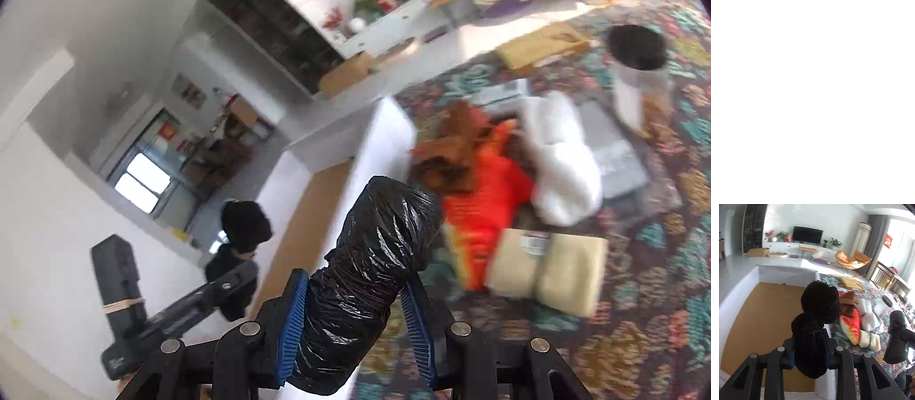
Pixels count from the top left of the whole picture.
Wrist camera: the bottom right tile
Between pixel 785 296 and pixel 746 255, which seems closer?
pixel 785 296

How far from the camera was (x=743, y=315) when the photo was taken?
0.263 metres

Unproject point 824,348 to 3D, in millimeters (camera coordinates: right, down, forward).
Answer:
(8, 46, 86)

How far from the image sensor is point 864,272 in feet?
8.039

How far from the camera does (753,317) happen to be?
26.9 centimetres

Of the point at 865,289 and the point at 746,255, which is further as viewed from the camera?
the point at 746,255

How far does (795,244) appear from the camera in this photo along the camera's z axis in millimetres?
2309

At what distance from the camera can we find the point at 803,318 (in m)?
0.110

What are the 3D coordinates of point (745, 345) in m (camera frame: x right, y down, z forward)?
(-0.206, 0.125, 0.190)

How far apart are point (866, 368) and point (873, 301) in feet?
2.102

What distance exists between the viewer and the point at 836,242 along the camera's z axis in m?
2.412

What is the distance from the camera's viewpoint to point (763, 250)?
1.986 metres

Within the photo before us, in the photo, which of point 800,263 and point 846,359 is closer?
point 846,359

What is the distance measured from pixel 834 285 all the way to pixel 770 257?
7.881 ft

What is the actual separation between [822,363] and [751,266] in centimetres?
234.6

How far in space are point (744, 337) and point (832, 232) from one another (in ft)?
10.232

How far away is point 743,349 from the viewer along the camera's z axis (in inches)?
7.02
